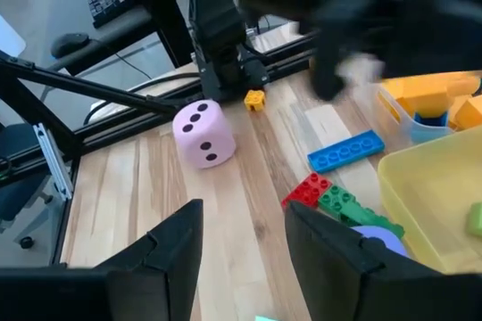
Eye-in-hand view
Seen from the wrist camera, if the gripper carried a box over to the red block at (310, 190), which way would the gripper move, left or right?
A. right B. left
A.
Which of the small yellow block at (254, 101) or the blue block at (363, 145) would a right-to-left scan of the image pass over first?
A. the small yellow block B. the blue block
B.
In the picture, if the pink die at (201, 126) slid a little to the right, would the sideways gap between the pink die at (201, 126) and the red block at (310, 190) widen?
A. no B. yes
A.
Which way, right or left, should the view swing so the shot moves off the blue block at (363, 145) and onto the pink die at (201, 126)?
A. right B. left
B.
